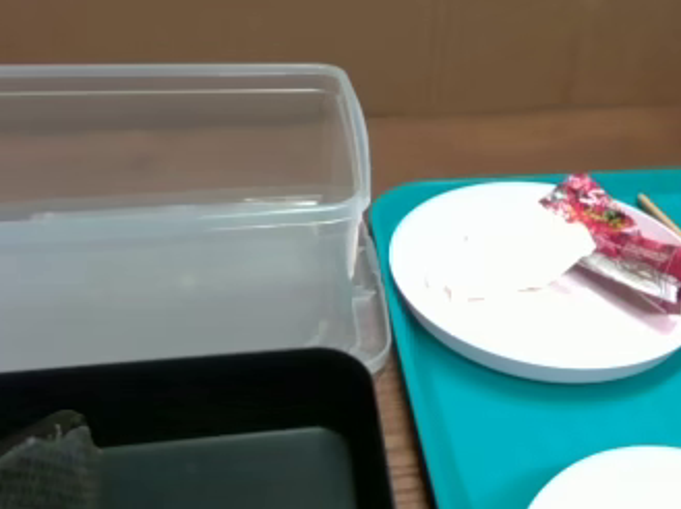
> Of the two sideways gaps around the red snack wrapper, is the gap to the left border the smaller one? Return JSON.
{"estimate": "no"}
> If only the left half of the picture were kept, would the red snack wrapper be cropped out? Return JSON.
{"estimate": "yes"}
